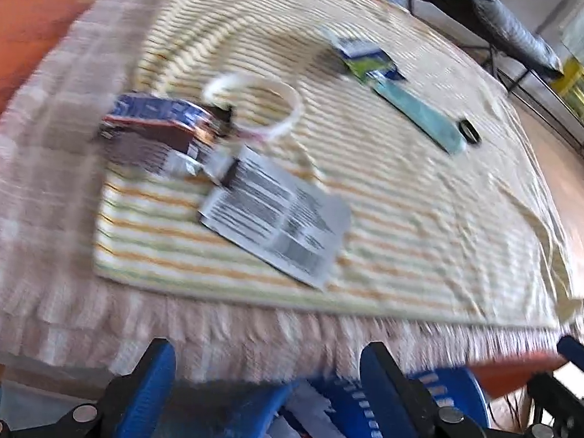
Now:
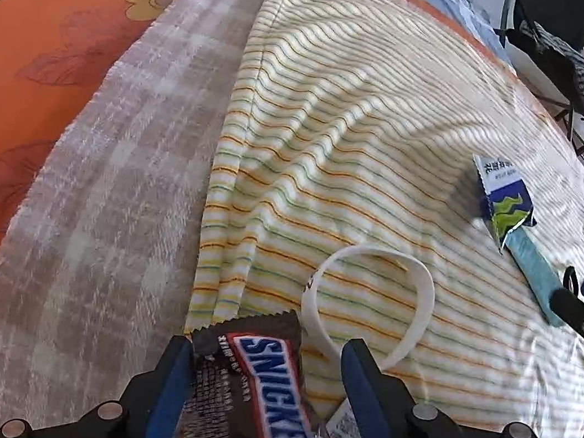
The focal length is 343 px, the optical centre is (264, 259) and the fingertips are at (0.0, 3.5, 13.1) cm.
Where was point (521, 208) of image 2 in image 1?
[381, 64]
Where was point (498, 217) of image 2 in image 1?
[357, 67]
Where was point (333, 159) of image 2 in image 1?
[217, 45]
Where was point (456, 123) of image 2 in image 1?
[320, 27]
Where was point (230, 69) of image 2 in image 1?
[148, 15]
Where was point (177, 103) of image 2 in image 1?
[115, 34]
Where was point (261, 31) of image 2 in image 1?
out of view
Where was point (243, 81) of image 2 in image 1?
[155, 16]
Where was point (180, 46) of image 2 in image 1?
[114, 9]
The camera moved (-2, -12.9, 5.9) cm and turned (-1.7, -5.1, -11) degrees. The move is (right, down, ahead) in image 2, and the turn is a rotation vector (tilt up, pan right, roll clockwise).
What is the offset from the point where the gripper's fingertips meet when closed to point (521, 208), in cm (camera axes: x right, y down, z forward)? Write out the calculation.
Match in image 1: (381, 64)
Lens distortion: too large to triangulate
Estimated depth ≈ 19.7 cm
Right of the camera ≈ 18.8 cm
Down from the camera ≈ -3.7 cm
Offset = (right, down, depth) - fingertips = (18.8, -3.7, 19.7) - (0.0, 3.5, 13.1) = (18.8, -7.2, 6.6) cm
If I closed now, would that point be between the fingertips? no
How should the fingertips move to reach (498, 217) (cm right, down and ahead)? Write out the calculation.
Match in image 1: (357, 67)
Lens distortion: too large to triangulate
Estimated depth ≈ 19.0 cm
Right of the camera ≈ 15.8 cm
Down from the camera ≈ -2.8 cm
Offset = (right, down, depth) - fingertips = (15.8, -2.8, 19.0) - (0.0, 3.5, 13.1) = (15.8, -6.3, 5.9) cm
If I closed now, would that point be between the fingertips? no
